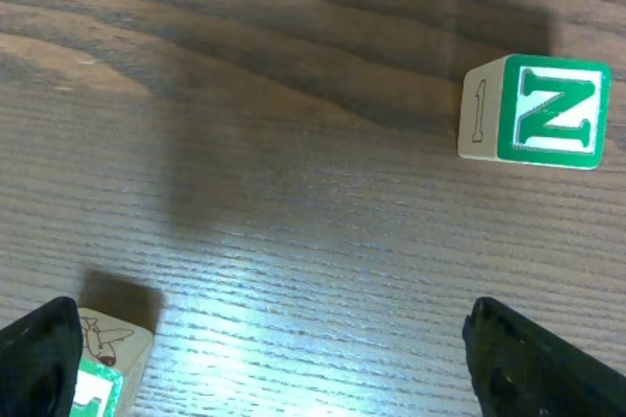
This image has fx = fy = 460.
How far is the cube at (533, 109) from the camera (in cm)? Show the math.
Actual size ≈ 2.9 cm
Edges: (529, 162), (539, 57)
Apparent size = √((539 − 529)² + (162 − 57)²) = 105 px
Distance = focal length × actual size ÷ apparent size = 460 × 2.9 ÷ 105 = 12.7 cm
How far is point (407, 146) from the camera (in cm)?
15.6
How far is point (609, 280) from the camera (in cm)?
15.5
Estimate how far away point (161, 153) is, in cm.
16.0
